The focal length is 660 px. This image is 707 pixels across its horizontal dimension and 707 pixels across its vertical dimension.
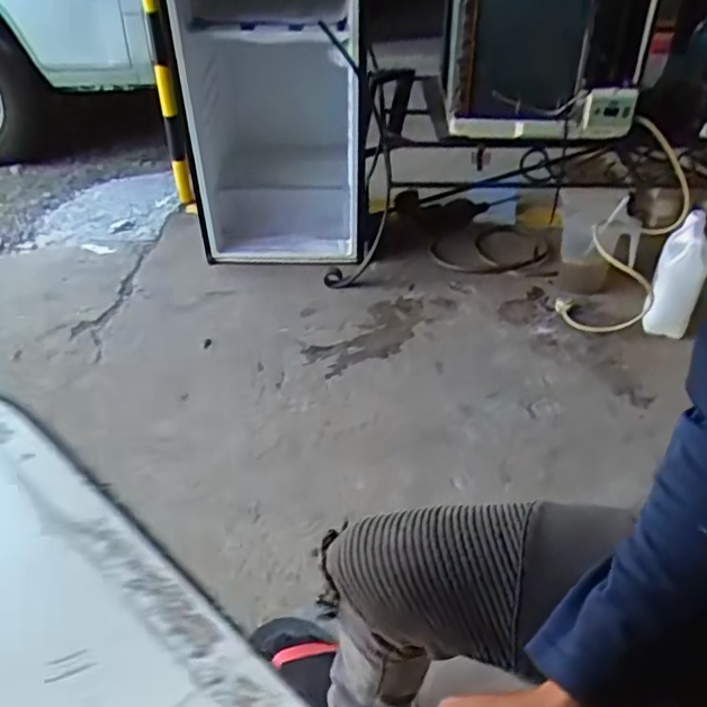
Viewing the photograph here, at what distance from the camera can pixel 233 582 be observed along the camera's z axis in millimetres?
1138

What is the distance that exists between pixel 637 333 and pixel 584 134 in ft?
1.69

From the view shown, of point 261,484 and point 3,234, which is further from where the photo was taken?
point 3,234

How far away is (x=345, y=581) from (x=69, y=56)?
2.10 m

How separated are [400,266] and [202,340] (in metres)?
0.67

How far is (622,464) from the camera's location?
4.503 ft

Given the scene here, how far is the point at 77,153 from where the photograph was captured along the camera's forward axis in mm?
2564

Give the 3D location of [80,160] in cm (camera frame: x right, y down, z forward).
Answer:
(-105.5, -74.5, 259.0)

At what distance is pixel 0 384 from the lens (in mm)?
1629

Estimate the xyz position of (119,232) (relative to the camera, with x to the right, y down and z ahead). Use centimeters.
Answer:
(-74.1, -38.3, 211.4)

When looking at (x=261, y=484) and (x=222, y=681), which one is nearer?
(x=222, y=681)

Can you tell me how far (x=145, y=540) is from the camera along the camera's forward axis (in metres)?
0.26

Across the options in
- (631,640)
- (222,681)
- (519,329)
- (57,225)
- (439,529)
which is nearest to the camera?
(222,681)

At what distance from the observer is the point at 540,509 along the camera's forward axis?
0.56 metres

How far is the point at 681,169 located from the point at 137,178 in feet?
5.95

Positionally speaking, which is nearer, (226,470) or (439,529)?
(439,529)

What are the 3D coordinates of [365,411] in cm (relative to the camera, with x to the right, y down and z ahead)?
(2.7, 13.1, 147.2)

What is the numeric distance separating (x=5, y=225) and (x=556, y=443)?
1.92m

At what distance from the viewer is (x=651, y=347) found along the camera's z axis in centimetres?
166.0

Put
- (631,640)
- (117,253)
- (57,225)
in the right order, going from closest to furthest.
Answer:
1. (631,640)
2. (117,253)
3. (57,225)

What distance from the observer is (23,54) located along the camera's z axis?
2.19 meters

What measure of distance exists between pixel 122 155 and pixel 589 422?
2.02 m

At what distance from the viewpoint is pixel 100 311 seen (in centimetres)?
179.3
